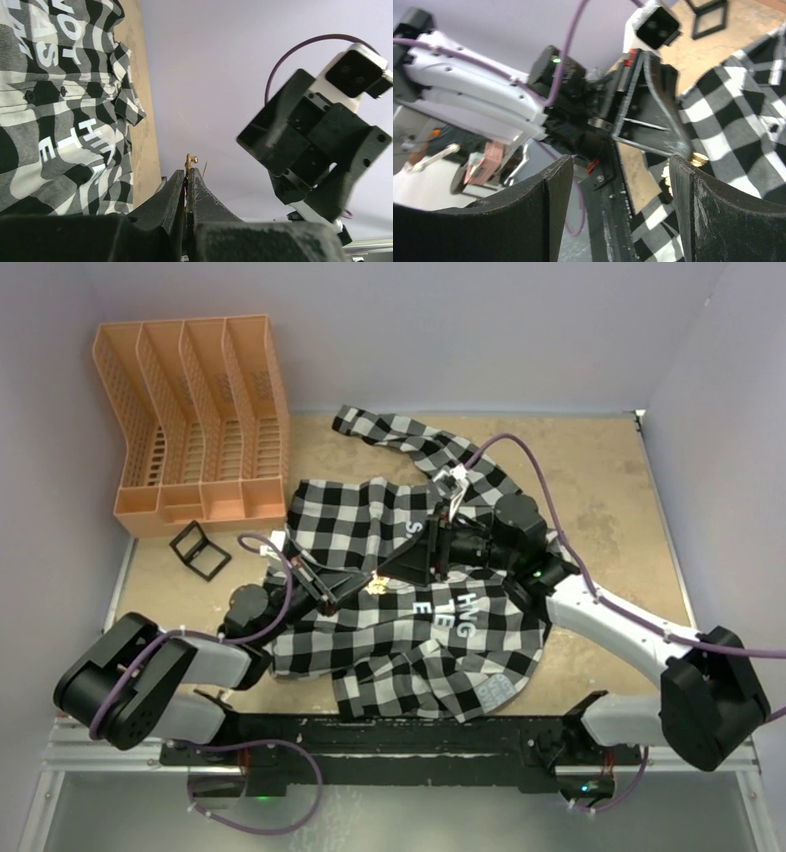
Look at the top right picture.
the brooch at (699,159) distance (gripper tips)	8.2 cm
